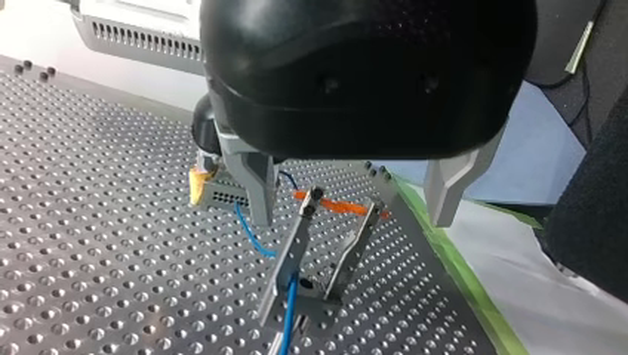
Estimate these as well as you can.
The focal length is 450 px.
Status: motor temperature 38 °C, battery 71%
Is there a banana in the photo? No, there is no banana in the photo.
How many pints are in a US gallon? There are 8 pints in a US gallon.
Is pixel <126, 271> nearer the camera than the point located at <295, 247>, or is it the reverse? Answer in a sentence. Comparing how far pixel <126, 271> and the point located at <295, 247> are from the camera, the nearer is the point located at <295, 247>.
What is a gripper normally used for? Grasping and holding objects.
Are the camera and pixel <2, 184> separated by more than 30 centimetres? yes
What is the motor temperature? The motor temperature is 38 °C.
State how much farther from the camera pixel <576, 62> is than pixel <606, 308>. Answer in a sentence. The difference in camera distance, pixel <576, 62> minus pixel <606, 308>, is 43.9 centimetres.
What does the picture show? A robot gripper hangs over a metal surface covered in small holes, with a metal bracket, blue cable and an orange strip below it.
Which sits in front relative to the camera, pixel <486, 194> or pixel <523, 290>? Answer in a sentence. Of pixel <523, 290> and pixel <486, 194>, the one nearer the lens is pixel <523, 290>.
